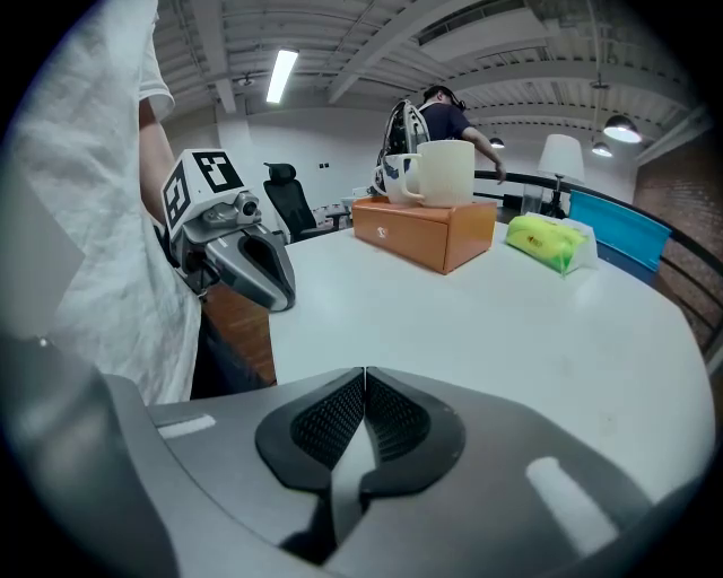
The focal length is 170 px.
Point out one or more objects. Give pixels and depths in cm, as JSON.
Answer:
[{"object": "box", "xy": [424, 230], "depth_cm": 21.2}, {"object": "mug", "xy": [447, 172], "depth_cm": 19.7}]

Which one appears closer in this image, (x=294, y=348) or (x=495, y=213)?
(x=294, y=348)

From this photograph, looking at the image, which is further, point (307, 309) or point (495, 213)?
point (495, 213)

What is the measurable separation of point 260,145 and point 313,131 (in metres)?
1.135

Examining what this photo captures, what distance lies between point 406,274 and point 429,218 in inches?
3.09

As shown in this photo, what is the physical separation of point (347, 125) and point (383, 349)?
4.677 metres

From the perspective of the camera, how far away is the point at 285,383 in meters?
0.110

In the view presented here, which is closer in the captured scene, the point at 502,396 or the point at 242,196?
the point at 502,396

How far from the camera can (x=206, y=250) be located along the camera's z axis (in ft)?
0.431

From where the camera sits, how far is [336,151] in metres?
3.202

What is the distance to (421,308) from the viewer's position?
16.5cm

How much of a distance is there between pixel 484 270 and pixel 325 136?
4.338 m

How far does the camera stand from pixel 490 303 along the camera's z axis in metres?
0.157

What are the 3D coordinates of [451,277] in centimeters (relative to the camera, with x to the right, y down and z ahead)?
(11.4, -1.1, 20.7)

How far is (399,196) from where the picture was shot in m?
0.309

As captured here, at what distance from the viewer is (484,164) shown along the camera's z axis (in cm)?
357.4

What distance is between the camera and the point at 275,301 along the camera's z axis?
16.6 centimetres

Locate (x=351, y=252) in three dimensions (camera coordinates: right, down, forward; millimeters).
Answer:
(-20, -62, 315)
